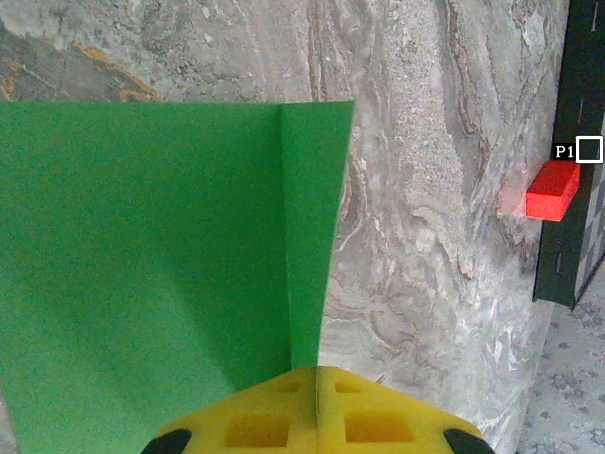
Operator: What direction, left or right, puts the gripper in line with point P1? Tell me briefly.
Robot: Easy: right.
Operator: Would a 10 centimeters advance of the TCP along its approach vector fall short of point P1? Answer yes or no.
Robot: Yes.
